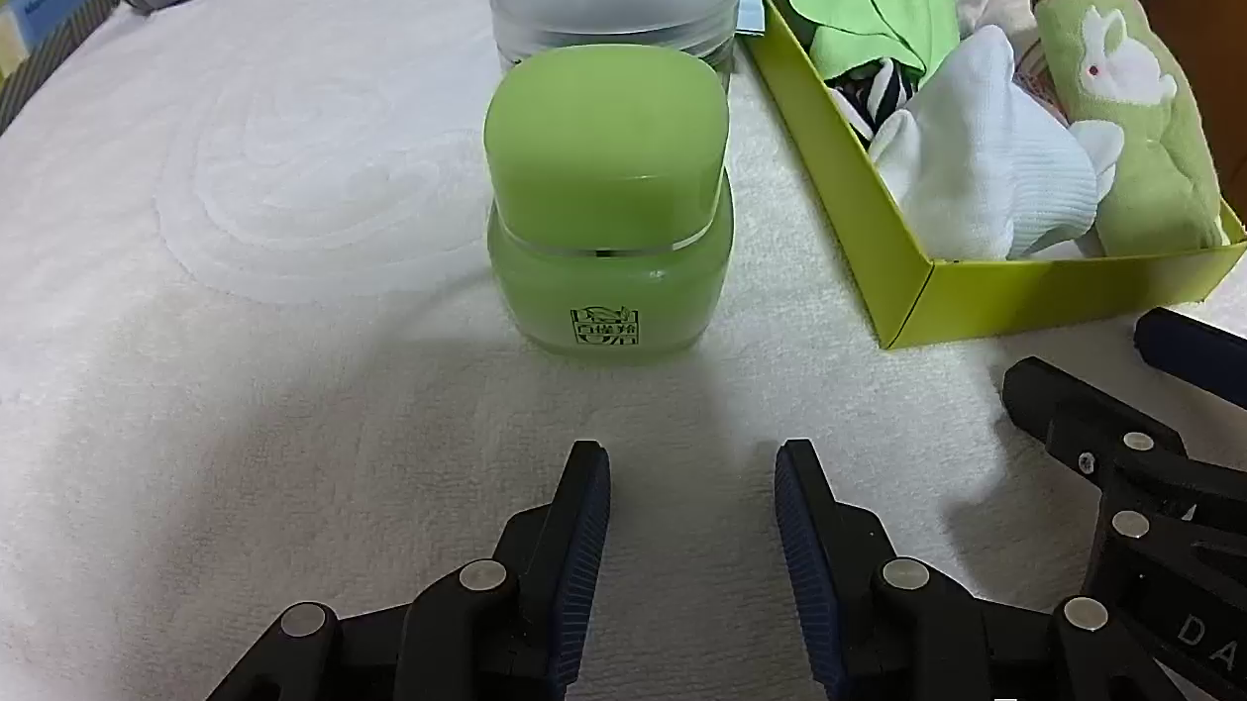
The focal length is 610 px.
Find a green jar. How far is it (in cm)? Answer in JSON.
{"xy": [610, 201], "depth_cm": 10.4}
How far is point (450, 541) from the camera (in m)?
0.114
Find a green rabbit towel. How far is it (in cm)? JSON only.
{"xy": [1134, 122], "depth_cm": 15.5}
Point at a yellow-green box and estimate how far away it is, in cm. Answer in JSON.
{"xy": [1064, 290], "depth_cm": 14.1}
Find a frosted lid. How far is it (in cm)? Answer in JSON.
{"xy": [614, 5], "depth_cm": 14.5}
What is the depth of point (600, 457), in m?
0.113
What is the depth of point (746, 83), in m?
0.222
